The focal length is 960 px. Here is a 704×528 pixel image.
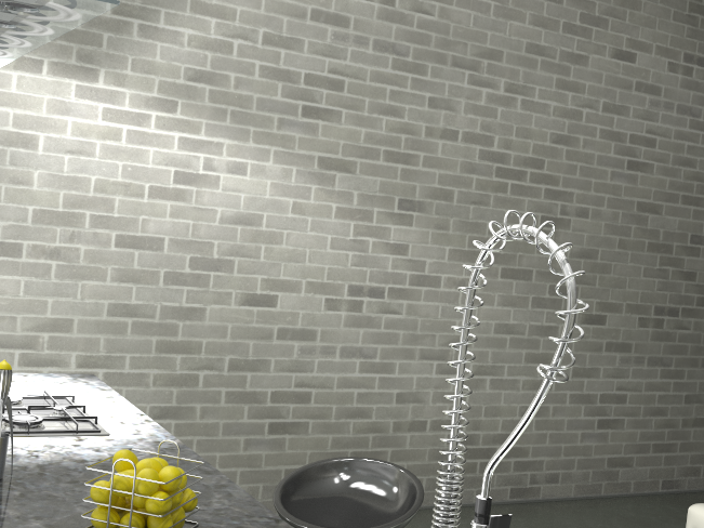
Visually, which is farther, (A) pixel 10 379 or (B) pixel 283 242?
(B) pixel 283 242

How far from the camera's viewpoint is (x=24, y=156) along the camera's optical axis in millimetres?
4525

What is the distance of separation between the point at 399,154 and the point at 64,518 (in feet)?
12.3

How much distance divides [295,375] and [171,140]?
1.47 metres

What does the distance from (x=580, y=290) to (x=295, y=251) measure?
2096 mm

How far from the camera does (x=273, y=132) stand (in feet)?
16.9

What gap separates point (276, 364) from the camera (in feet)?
17.3

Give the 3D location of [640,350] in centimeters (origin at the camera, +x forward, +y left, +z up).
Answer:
(662, -198, -59)

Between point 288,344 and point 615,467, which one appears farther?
point 615,467

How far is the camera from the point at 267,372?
17.2ft

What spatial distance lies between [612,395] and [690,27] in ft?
8.44

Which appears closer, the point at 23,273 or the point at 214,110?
the point at 23,273

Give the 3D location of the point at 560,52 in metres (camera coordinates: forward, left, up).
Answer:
(6.05, -1.32, 1.34)

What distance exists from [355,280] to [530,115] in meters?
1.58

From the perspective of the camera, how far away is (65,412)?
2.92m

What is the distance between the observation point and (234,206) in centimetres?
507

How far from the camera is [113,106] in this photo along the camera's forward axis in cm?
471

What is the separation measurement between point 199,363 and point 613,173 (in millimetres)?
3062

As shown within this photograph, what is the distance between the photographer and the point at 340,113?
210 inches

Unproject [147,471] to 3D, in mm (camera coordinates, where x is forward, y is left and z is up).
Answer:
(1985, 422, -428)

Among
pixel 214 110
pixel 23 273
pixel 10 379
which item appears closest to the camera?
pixel 10 379

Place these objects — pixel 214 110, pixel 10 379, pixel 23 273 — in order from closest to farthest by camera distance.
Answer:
pixel 10 379
pixel 23 273
pixel 214 110

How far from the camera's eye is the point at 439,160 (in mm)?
5674
